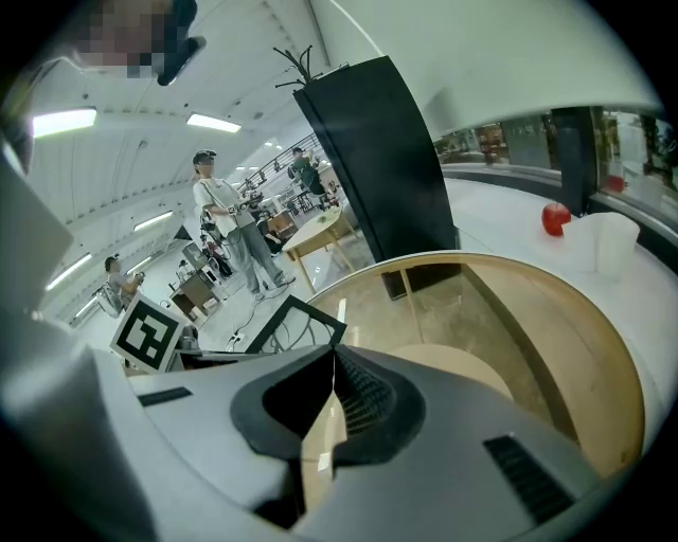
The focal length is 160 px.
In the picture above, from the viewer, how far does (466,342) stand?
0.508 meters

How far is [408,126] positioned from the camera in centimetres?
44.0

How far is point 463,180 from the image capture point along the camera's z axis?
762 millimetres

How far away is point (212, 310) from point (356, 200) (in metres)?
3.330

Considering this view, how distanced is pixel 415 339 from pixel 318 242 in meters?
0.817

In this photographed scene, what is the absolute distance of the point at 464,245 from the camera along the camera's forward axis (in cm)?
62.3

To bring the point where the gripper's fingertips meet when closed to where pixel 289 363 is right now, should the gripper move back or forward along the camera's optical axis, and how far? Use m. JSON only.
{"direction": "back", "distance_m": 0.036}

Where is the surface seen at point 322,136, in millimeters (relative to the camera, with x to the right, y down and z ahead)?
(-52, -490, 488)

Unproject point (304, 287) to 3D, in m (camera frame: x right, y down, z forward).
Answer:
(-0.308, 0.169, 1.517)

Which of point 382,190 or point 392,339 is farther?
point 392,339

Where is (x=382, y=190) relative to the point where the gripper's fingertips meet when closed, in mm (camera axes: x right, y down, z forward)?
(185, -361, 464)

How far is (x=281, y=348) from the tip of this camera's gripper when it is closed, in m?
0.157

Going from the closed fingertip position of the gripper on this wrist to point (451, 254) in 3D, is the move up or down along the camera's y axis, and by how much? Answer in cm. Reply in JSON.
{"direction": "up", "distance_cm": 8.3}

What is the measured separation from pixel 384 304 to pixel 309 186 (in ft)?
10.757

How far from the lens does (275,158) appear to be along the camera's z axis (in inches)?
132.03

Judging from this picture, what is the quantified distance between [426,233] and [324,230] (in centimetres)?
60.6

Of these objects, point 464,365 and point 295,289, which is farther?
point 295,289

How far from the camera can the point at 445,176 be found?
0.948 meters

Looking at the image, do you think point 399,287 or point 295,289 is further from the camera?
point 295,289

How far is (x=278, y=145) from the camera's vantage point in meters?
3.190

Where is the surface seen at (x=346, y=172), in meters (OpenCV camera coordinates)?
(0.038, -0.366, 0.547)

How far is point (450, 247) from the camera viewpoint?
67.6 cm

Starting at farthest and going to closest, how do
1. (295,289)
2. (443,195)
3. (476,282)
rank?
(295,289) → (476,282) → (443,195)

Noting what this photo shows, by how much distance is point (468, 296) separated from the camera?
64.3 centimetres

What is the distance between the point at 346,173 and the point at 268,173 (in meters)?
4.061

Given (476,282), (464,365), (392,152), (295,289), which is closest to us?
(464,365)

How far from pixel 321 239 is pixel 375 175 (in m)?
0.599
